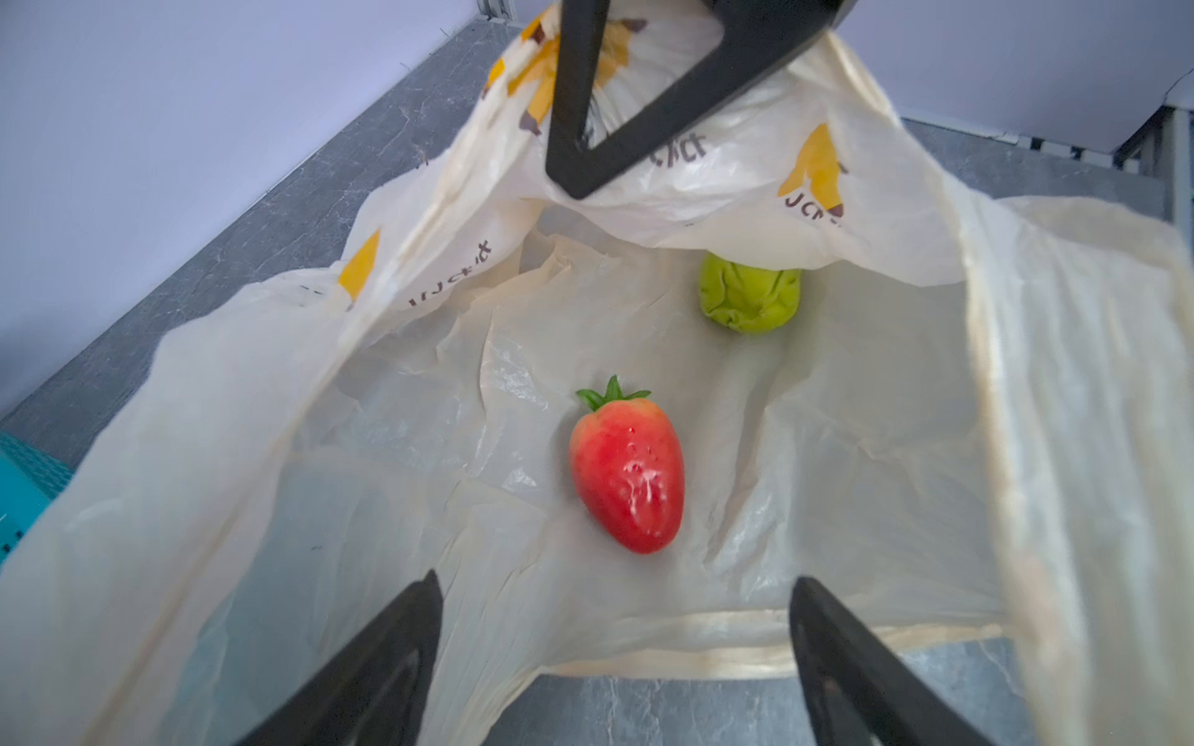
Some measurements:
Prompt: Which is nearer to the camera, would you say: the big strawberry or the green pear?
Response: The big strawberry

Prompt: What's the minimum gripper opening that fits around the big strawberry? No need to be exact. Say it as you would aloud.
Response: Six centimetres

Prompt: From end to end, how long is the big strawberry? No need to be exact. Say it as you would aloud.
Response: Ten centimetres

